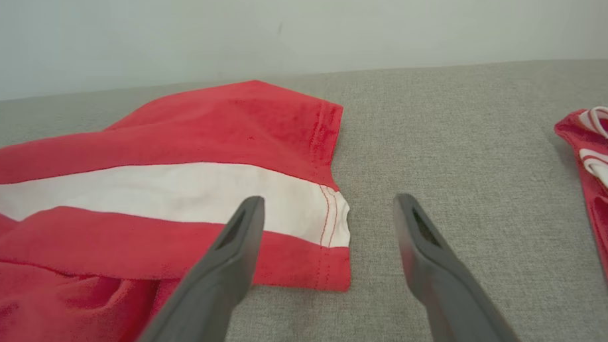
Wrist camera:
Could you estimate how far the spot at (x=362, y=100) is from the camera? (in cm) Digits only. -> 31
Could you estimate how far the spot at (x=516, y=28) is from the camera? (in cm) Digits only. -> 45
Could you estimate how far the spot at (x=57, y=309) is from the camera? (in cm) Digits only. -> 14
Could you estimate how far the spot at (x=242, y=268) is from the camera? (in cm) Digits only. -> 9
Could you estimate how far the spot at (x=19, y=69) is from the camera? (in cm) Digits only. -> 62
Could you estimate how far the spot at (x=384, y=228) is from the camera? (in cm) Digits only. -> 20
